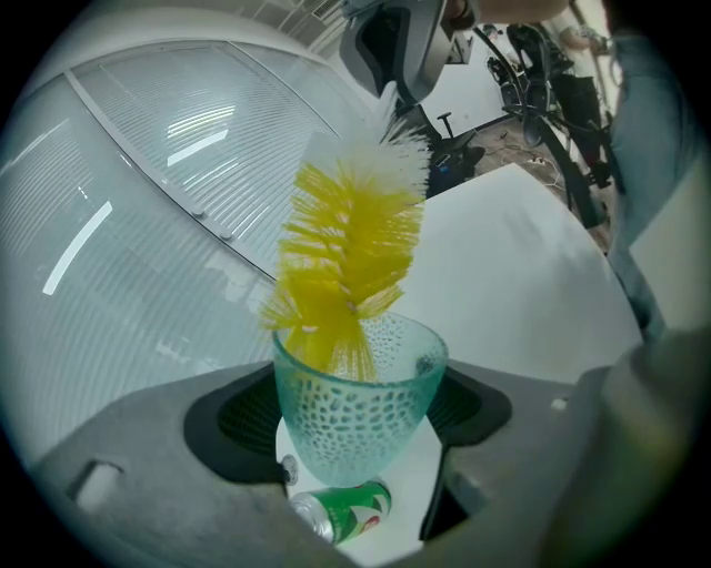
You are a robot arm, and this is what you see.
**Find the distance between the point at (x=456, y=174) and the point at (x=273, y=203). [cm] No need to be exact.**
roughly 134 centimetres

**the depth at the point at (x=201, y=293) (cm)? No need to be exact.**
It's about 31 centimetres away.

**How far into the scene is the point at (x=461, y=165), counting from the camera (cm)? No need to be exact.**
Its depth is about 103 centimetres.

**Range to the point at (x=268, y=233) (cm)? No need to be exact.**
Somewhere near 48 centimetres.

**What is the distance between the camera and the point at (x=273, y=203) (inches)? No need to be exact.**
Maybe 20 inches.

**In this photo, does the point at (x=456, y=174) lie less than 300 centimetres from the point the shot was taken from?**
Yes.

